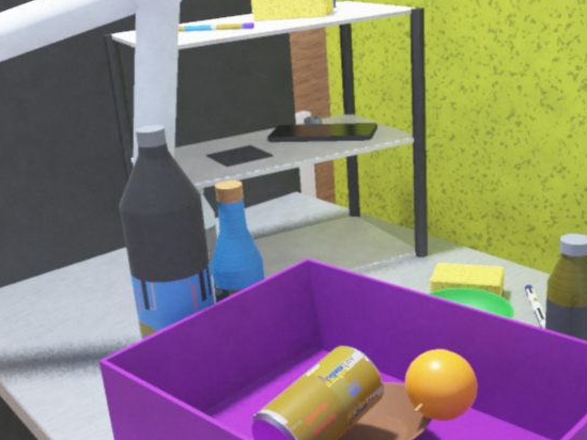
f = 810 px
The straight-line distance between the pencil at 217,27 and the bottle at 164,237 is 372 mm.
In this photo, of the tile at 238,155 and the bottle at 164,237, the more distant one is the tile.
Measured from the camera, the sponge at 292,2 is 1126 mm away.
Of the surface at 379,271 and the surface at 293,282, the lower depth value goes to the surface at 293,282.
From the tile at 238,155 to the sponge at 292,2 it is 224 mm.
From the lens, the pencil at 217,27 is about 1083 mm away.
